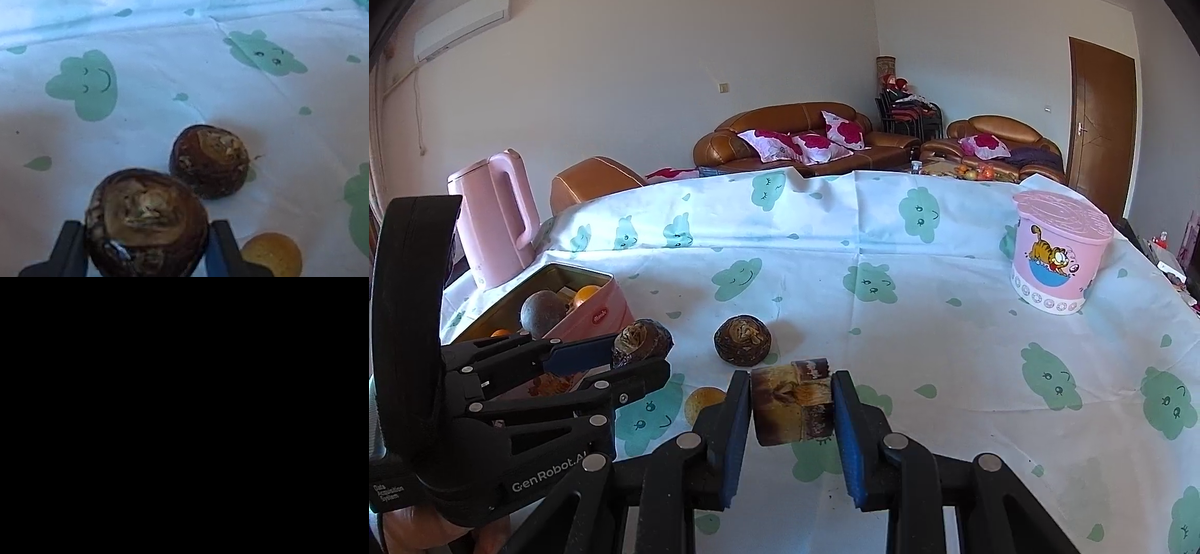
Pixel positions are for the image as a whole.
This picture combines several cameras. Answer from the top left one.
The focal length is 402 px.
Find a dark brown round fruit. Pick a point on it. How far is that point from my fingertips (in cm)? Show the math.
Where the fingertips would meet: at (144, 235), depth: about 13.1 cm
Dark brown round fruit: at (147, 231), depth: about 10.7 cm
Ahead = object depth - fingertip depth = 10.7 - 13.1 = -2.4 cm
Right of the fingertips: about 0.1 cm
Down from the fingertips: about -0.7 cm
Total distance = sqrt(ahead^2 + right^2 + down^2) = sqrt((-2.4)^2 + 0.1^2 + (-0.7)^2) = 2.5 cm
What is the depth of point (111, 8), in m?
0.29
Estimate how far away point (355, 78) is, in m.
0.25
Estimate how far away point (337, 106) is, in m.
0.23
